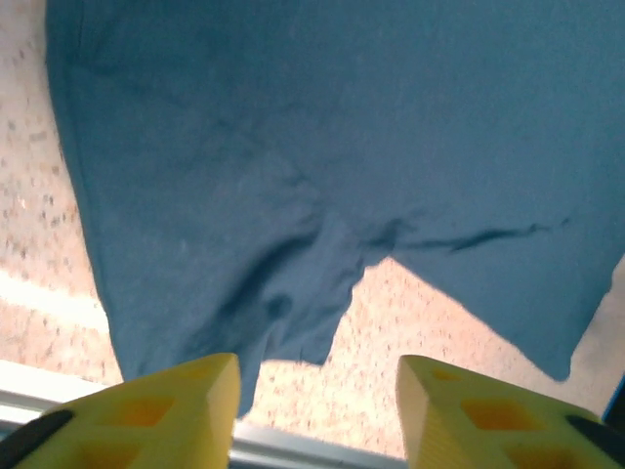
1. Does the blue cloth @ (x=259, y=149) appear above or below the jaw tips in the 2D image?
Above
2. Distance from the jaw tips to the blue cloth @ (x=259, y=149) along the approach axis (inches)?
5.7in
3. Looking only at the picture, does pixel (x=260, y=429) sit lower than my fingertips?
Yes
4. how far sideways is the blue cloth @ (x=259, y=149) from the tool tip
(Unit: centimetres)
Left: 3.4cm
